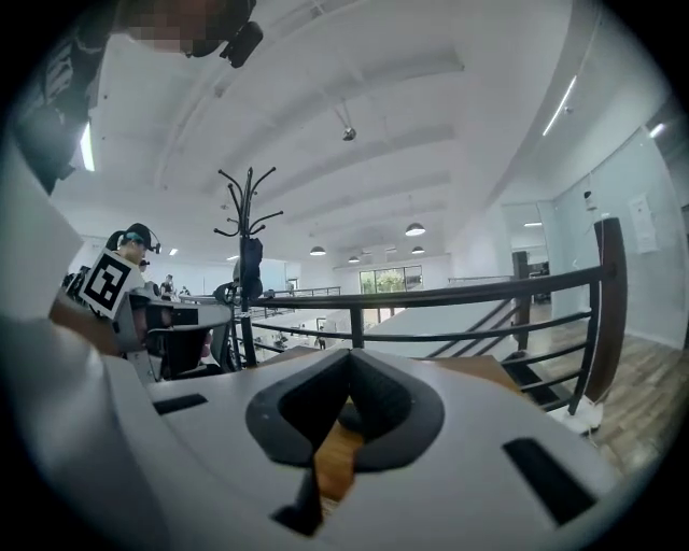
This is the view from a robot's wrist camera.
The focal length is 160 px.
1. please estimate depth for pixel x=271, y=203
I'd say 427 centimeters.
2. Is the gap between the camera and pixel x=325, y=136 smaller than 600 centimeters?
yes
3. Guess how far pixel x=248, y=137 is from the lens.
Approximately 208 centimeters.
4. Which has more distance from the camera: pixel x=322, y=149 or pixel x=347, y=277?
I think pixel x=347, y=277.
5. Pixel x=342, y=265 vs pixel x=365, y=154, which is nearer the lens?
Pixel x=365, y=154 is closer to the camera.
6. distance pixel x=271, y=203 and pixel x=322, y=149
Roughly 236 centimeters.
